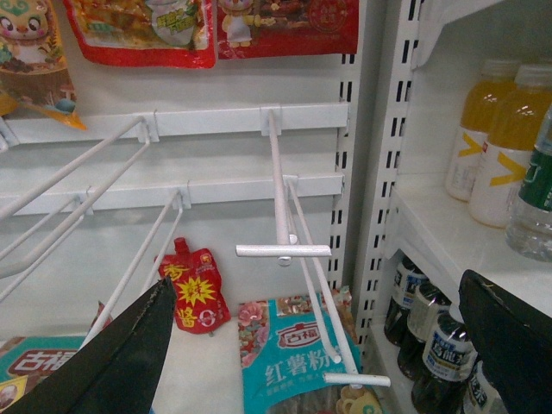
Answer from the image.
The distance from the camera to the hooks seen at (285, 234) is 16 centimeters.
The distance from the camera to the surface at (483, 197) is 43 centimeters.
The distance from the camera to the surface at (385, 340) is 65 centimeters.
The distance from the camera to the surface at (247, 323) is 59 centimeters.
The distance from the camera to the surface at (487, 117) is 43 centimeters.
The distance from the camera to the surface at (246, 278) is 59 centimeters.
